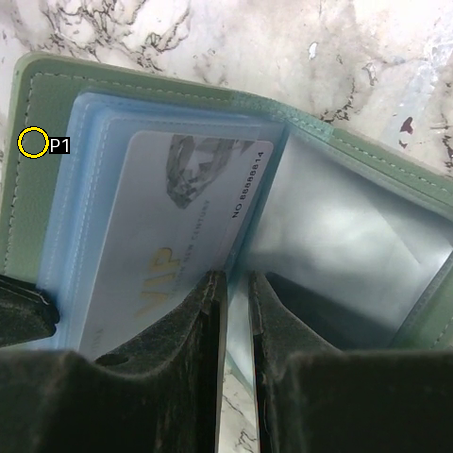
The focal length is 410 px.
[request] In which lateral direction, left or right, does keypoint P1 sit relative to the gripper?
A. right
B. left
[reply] B
